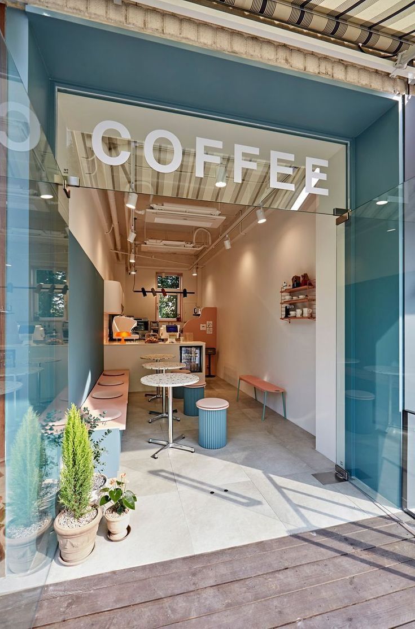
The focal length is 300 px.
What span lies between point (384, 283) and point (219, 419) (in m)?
2.38

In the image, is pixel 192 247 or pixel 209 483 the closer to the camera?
pixel 209 483

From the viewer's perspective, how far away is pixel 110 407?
360cm

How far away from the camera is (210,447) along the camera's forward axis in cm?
373

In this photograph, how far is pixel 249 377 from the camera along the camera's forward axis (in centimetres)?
605

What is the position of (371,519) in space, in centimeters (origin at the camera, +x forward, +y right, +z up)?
(239, 129, -161)

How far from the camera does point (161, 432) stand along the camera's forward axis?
428cm

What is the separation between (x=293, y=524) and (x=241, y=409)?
314 centimetres

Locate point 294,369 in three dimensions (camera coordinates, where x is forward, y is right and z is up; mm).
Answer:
(4768, 1367, -860)

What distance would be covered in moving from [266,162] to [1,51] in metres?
2.02

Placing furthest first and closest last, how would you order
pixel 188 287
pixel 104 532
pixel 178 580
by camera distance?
pixel 188 287
pixel 104 532
pixel 178 580

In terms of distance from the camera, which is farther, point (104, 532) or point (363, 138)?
point (363, 138)

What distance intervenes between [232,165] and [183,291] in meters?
8.64

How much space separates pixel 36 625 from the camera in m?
1.54

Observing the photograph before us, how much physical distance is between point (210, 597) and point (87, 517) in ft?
2.94

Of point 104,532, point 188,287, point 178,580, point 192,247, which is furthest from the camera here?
point 188,287

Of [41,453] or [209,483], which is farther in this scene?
[209,483]

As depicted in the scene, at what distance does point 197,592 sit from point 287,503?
1134 mm

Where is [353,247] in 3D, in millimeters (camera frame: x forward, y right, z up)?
(2956, 1420, 651)

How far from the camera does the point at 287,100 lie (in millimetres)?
2643

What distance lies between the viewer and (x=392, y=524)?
2.33 meters

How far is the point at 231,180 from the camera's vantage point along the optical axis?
2679mm

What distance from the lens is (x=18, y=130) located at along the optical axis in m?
1.51
